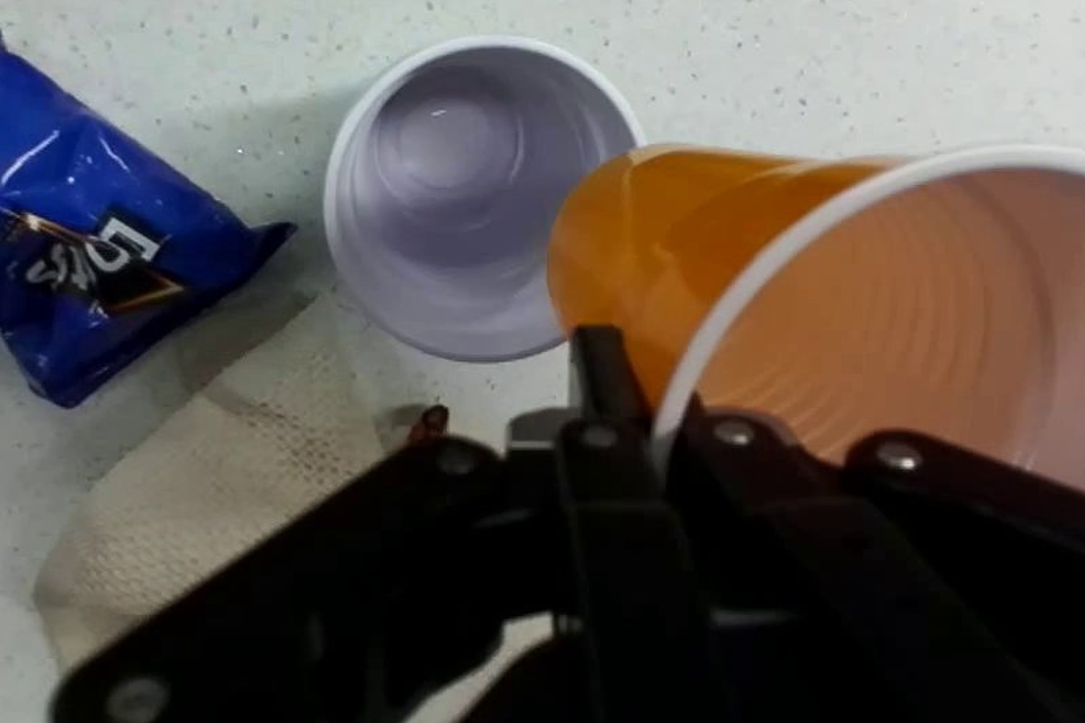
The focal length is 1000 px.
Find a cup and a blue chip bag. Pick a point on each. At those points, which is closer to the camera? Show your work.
Cup: pixel (488, 121), depth ≈ 38.7 cm
Blue chip bag: pixel (19, 226), depth ≈ 34.4 cm
Comparison: 34.4 < 38.7
Answer: blue chip bag
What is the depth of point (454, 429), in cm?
43.9
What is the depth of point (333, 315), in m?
0.41
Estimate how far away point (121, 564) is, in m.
0.38
